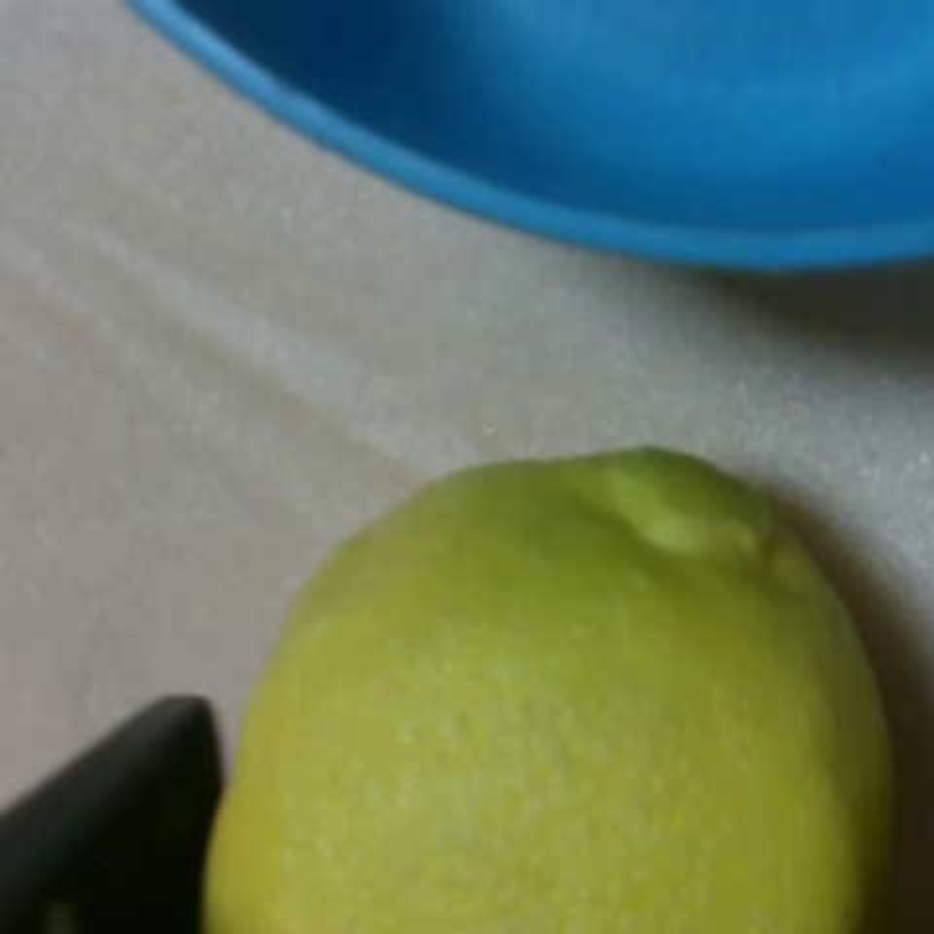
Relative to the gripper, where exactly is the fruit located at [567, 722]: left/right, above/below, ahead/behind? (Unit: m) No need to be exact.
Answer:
left 0.01, up 0.03 and back 0.03
